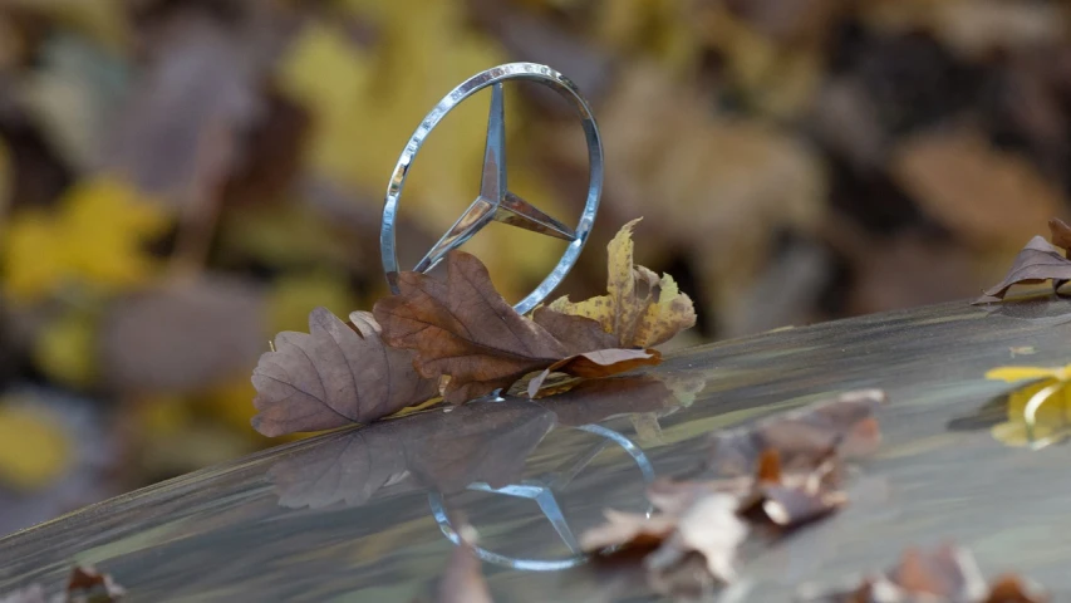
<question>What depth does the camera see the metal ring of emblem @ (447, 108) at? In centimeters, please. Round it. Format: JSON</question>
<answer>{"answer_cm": 55}</answer>
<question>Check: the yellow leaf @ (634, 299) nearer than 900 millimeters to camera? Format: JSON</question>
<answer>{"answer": true}</answer>
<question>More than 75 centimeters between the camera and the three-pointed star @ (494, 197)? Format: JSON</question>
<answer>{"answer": false}</answer>
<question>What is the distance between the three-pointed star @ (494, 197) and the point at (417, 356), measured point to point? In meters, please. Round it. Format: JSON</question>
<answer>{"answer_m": 0.06}</answer>
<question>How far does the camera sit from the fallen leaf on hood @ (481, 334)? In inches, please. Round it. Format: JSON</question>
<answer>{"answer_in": 21}</answer>
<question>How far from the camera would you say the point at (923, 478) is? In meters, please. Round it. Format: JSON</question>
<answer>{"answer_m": 0.43}</answer>
